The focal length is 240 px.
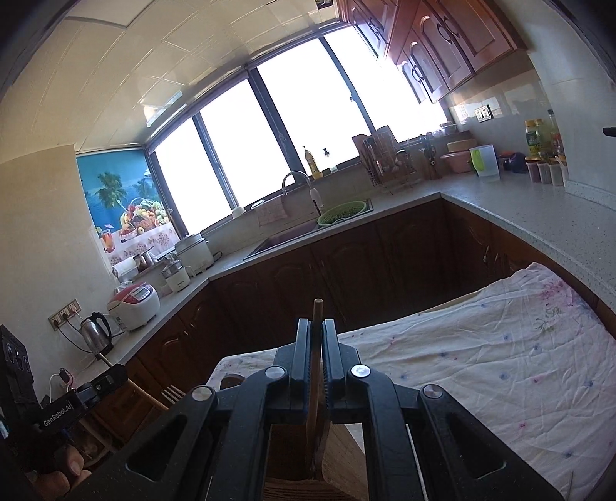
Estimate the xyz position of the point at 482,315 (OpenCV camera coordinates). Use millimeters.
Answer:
(284, 85, 317)

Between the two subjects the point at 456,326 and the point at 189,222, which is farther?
the point at 189,222

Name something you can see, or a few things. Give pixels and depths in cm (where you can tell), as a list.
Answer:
- wooden holder (339,455)
- fork (173,393)
- white floral cloth (501,355): 23.6 cm

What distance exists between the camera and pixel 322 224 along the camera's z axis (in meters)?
1.340

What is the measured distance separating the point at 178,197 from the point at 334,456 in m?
2.504

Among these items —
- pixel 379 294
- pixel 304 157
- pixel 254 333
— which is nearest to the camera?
pixel 379 294

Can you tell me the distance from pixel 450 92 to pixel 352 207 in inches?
34.57

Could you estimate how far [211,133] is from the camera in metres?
1.773

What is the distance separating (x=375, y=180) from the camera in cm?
135.3

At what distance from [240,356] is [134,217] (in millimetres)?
1882

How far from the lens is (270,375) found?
7.5cm

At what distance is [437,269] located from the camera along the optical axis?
112.4cm

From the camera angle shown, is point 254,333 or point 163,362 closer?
point 163,362

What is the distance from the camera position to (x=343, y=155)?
1.652m

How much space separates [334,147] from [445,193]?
3.372 ft

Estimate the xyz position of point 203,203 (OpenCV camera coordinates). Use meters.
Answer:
(-1.053, -0.584, 2.042)

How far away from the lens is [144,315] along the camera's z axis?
38.80 inches

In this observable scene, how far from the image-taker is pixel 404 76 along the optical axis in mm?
1164
